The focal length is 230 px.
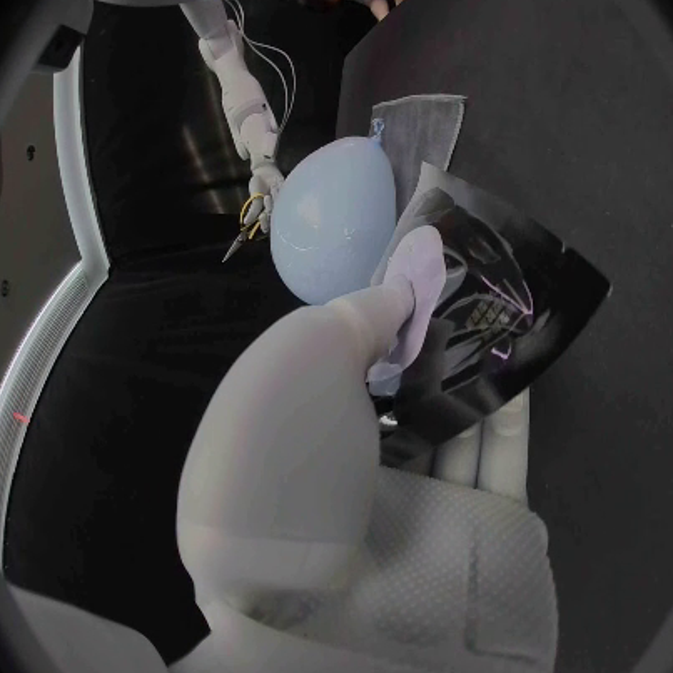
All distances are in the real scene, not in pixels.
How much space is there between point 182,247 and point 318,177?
1515 mm

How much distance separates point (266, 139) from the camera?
16.19 inches

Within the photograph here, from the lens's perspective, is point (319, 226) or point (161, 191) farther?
point (161, 191)

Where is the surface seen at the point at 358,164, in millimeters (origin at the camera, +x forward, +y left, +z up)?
(229, -22, 155)

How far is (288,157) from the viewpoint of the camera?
1.154 m

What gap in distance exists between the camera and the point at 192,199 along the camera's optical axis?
1.156 metres

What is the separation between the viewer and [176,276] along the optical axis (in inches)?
48.13

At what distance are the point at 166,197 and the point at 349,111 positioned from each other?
4.093 feet

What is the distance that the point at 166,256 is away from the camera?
1274 millimetres

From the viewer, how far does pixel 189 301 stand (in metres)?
1.102

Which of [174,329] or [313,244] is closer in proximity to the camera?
[313,244]

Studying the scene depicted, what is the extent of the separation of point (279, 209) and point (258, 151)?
0.273 meters

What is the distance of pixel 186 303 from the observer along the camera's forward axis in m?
1.091

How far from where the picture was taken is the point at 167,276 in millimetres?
1220

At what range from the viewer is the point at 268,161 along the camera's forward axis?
425 millimetres

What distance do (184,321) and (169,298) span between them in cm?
24.4

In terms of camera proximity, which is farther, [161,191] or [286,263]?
[161,191]

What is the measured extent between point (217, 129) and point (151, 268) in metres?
0.843

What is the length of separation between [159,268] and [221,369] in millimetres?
930

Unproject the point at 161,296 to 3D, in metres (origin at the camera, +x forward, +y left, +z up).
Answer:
(1.120, 1.038, 0.199)

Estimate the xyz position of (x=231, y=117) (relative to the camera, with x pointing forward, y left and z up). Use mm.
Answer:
(417, 252, 415)
